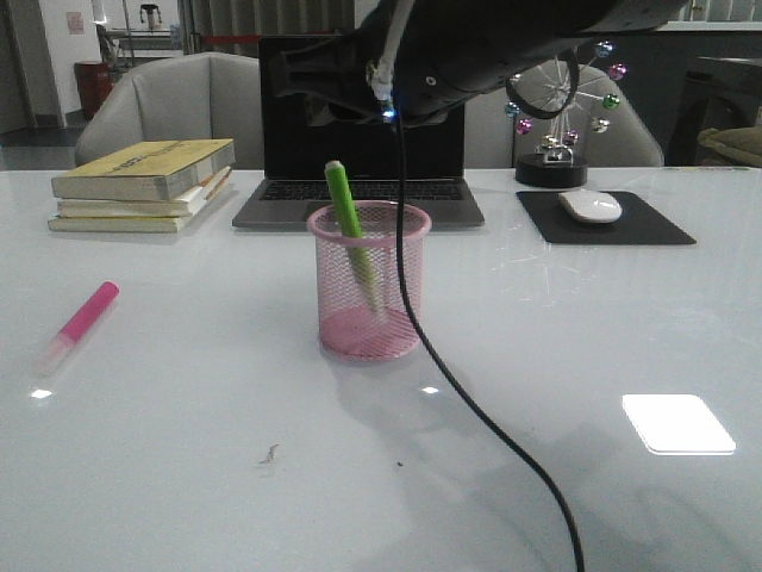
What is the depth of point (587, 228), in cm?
68.5
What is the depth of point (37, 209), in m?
0.794
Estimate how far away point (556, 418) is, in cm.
37.6
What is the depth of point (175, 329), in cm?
48.9
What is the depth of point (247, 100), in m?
1.228
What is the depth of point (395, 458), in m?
0.346
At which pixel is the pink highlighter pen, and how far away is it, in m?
(81, 324), 0.463 m
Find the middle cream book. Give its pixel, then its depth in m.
(185, 203), 0.698 m
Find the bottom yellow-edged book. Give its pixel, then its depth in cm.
(58, 223), 69.7 cm
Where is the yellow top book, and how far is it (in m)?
(106, 172), 0.726 m
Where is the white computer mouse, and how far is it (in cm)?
(584, 205), 70.3 cm
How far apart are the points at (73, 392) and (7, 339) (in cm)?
11.6
